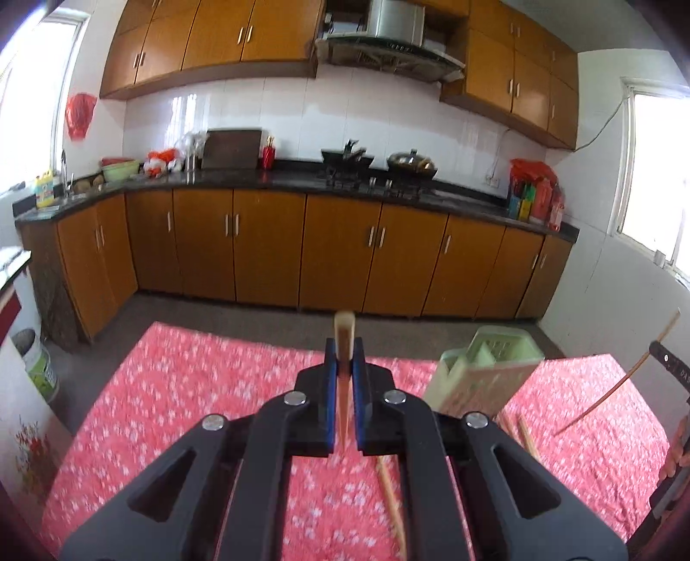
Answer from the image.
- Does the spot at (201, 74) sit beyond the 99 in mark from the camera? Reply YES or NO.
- NO
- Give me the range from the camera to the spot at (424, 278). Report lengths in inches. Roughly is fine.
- Around 60 in
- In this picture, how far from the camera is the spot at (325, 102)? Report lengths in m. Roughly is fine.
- Around 1.51 m
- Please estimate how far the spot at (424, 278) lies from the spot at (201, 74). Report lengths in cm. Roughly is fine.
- Around 198 cm
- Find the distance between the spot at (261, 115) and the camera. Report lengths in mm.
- Around 1524 mm
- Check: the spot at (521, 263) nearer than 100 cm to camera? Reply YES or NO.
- NO
